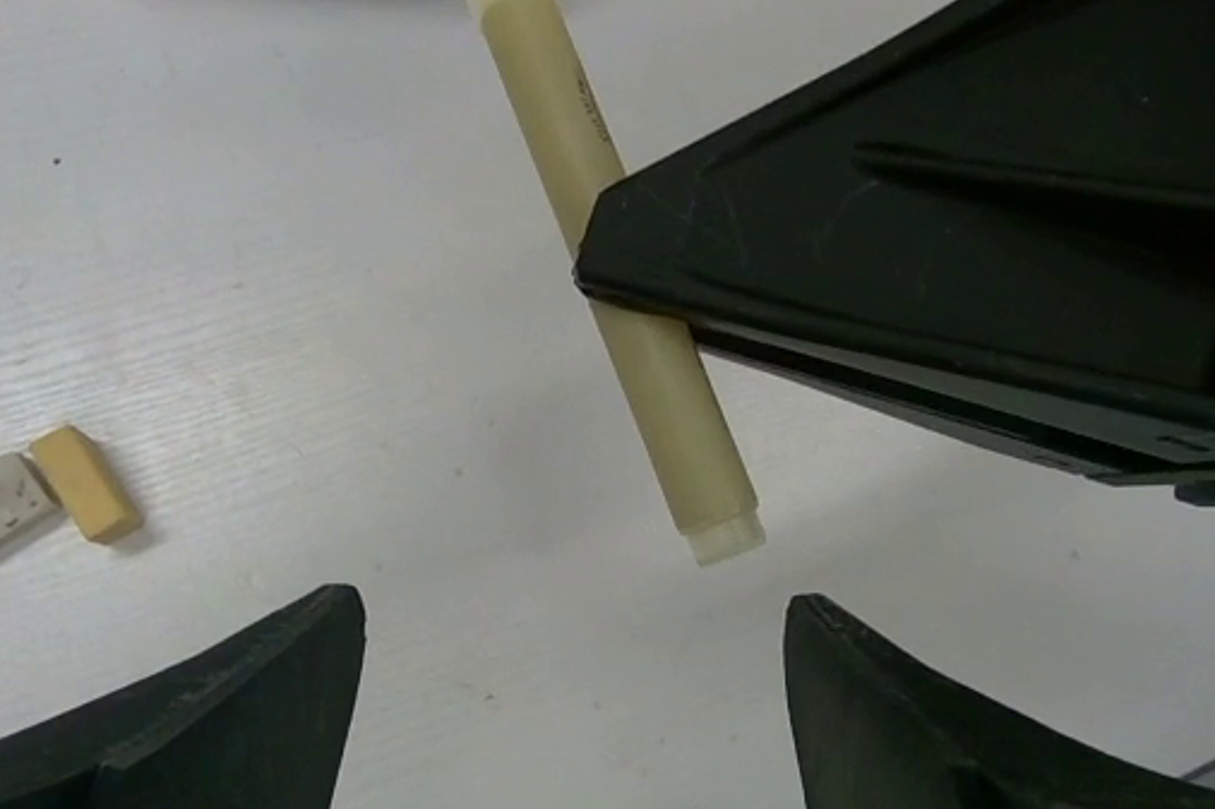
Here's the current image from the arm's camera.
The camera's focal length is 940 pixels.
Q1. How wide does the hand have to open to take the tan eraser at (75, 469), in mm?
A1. 16 millimeters

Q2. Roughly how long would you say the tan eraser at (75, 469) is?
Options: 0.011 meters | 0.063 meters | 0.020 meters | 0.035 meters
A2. 0.035 meters

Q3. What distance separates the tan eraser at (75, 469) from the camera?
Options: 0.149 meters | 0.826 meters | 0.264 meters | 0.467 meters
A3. 0.264 meters

